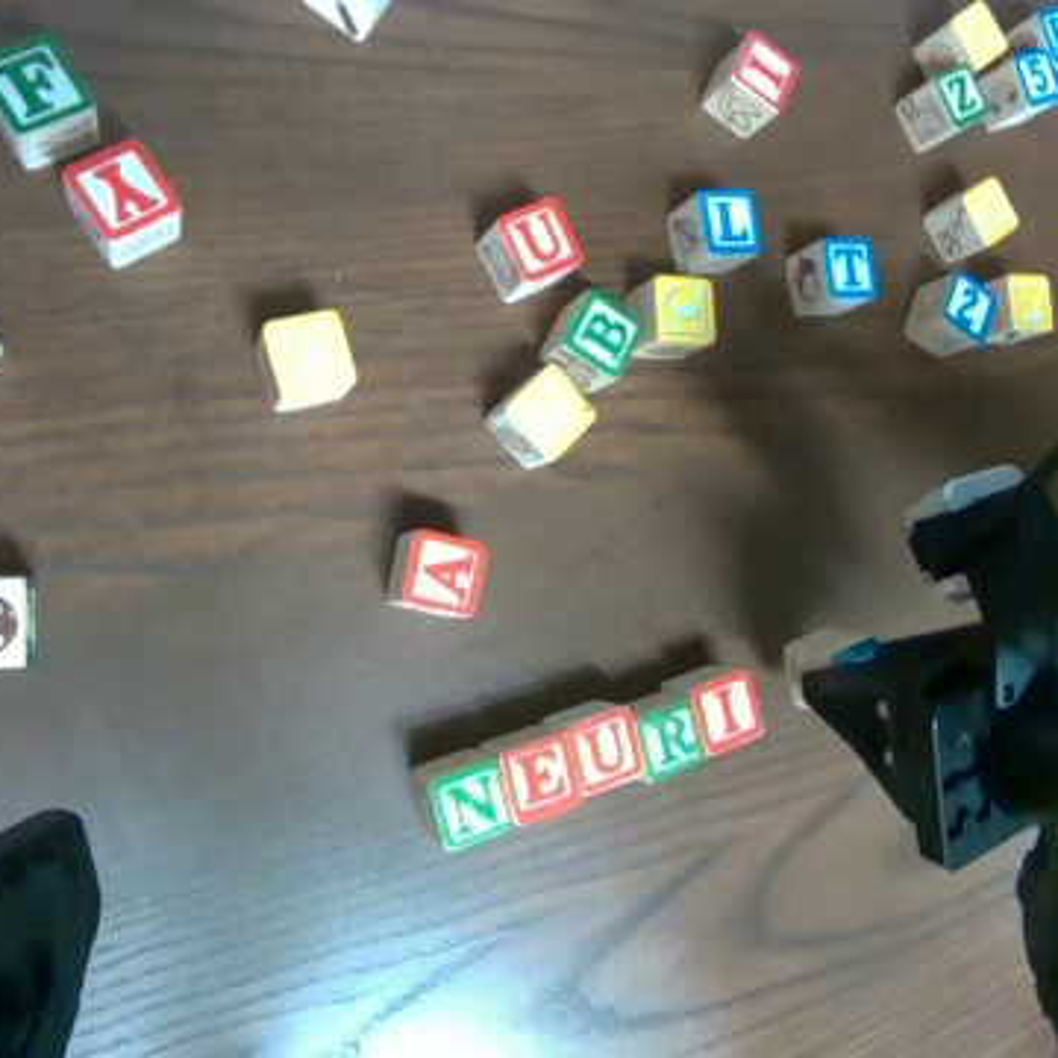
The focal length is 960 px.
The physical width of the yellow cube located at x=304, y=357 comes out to 0.032 m.
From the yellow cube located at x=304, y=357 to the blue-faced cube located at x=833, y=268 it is 0.257 m.
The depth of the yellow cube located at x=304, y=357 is 0.364 m.
